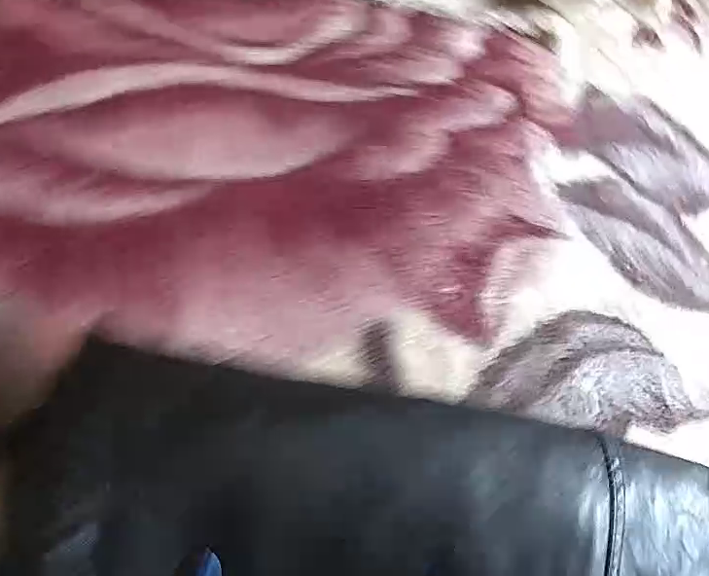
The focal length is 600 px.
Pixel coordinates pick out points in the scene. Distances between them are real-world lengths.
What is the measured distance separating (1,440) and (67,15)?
211 mm

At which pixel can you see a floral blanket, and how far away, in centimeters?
[121,133], 24.4 centimeters

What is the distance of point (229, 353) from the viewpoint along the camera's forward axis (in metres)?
0.228

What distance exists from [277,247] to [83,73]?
12.6 cm

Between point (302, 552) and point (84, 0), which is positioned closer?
point (302, 552)

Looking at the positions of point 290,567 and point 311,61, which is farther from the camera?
point 311,61

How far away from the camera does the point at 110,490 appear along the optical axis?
0.572 feet

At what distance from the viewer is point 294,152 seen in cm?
27.9

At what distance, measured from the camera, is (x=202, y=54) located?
28.1 centimetres

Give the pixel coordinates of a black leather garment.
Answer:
[364,484]

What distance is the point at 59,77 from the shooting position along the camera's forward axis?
24.1 cm

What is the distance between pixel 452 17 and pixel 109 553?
37.3cm

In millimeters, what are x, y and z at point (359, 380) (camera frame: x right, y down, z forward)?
(2, 39, 247)

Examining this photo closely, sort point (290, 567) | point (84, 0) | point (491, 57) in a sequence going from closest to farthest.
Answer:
point (290, 567) → point (84, 0) → point (491, 57)

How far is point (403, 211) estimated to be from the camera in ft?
0.957

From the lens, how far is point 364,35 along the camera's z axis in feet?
1.104

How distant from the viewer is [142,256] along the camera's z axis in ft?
0.743

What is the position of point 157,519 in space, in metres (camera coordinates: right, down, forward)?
(-0.064, 0.073, 0.174)

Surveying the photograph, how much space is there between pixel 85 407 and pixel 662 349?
0.332m
